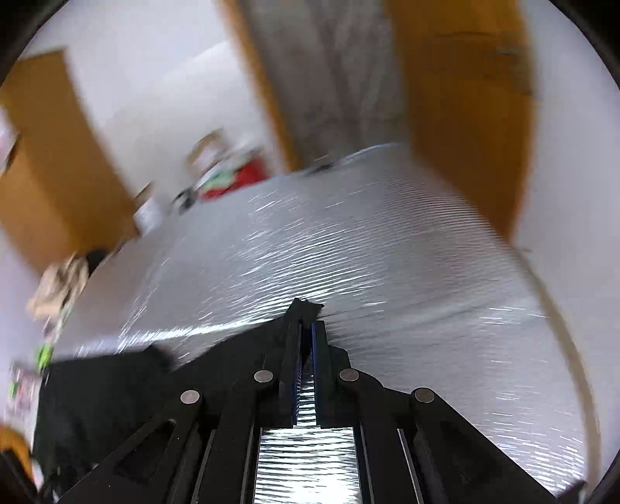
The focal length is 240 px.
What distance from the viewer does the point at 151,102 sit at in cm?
82.2

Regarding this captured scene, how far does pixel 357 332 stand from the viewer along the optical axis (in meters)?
0.179

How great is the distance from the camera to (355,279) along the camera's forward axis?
0.696ft

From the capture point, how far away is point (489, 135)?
0.539 metres

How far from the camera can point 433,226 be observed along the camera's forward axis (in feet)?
0.743

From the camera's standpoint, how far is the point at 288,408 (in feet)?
0.211

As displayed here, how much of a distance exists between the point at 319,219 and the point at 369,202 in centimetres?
6.7

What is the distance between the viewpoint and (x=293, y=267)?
9.77 inches

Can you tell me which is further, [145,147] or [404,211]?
[145,147]

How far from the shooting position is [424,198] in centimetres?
26.0

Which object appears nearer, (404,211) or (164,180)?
(404,211)

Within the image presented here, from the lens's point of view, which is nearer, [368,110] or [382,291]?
[382,291]

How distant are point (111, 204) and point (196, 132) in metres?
0.625

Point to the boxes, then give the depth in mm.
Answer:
[227,170], 948 mm

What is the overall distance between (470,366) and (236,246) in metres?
0.286

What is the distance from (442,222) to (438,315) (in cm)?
11.4

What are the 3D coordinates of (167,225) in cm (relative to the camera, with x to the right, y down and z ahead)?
(-30.1, -8.8, 44.1)

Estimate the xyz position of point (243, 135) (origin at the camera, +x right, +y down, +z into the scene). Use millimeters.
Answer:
(-332, -663, 1059)
